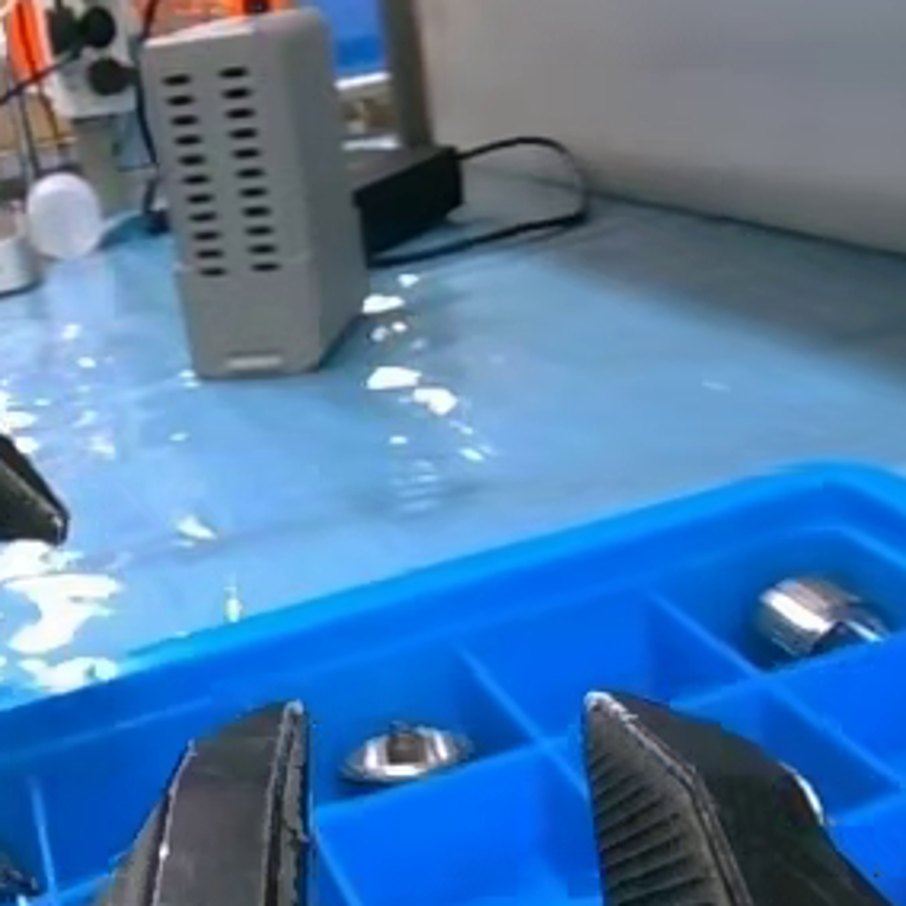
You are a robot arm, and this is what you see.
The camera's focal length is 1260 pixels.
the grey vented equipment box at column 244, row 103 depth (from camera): 61 centimeters
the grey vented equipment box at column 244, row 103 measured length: 17 centimeters
